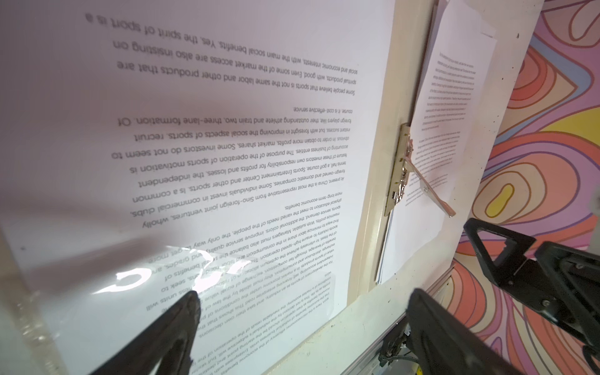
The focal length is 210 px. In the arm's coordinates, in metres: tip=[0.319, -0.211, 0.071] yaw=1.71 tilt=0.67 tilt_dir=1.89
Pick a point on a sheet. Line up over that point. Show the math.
Sheet: pixel (190, 117)
Spot straight below the gripper: (242, 241)
Gap right in the picture ≈ -0.019 m
Gap up in the picture ≈ 0.073 m
Picture right, in the arm's axes = (cos(yaw), sin(yaw)) = (cos(1.71), sin(1.71)) = (-0.139, 0.990)
Picture up, in the arm's axes = (-sin(yaw), cos(yaw)) = (-0.990, -0.139)
Move = gap right × picture right + gap up × picture up = -0.019 × (-0.139, 0.990) + 0.073 × (-0.990, -0.139) = (-0.070, -0.029) m
New position = tip + move = (0.319, -0.211) + (-0.070, -0.029) = (0.249, -0.240) m
Length of the move = √((-0.070)² + (-0.029)²) = 0.076 m
Already lined up (within 0.02 m)? 0.076 ≥ 0.02, so no
